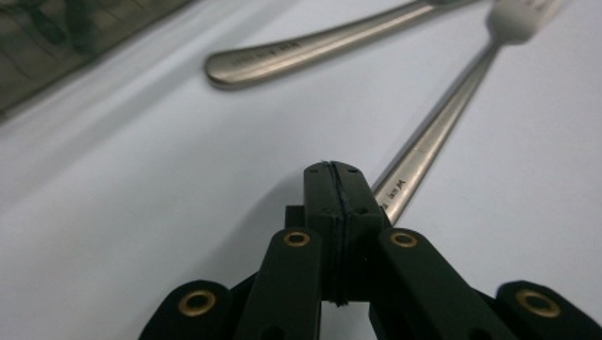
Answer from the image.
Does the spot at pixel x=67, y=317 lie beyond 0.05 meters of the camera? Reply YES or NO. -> YES
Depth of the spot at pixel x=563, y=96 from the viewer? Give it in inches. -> 5.4 inches
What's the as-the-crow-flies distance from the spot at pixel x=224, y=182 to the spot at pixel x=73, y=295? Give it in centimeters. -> 5.9 centimeters
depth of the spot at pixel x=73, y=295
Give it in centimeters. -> 10.0 centimeters
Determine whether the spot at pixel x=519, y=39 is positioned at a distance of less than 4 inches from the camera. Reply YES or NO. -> NO
